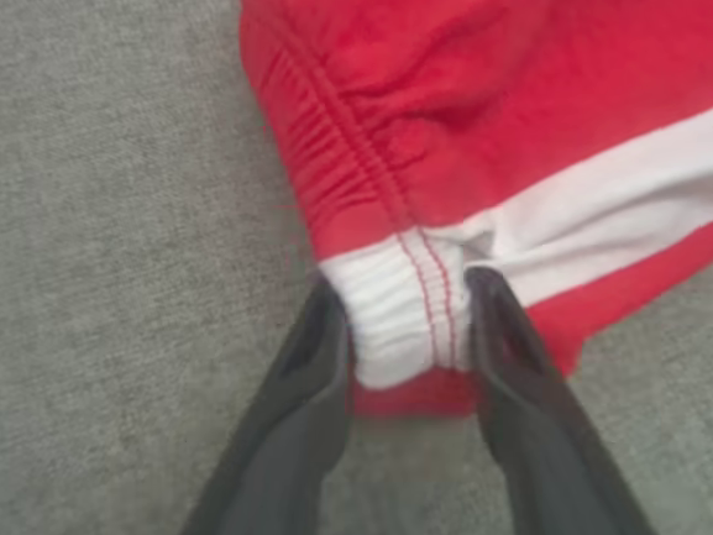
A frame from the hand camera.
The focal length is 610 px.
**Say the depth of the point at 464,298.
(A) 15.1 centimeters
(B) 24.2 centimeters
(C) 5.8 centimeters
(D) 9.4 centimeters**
D

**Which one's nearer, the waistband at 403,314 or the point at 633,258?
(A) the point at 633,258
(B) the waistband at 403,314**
B

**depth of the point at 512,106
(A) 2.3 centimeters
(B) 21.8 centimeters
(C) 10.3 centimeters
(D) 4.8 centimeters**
C

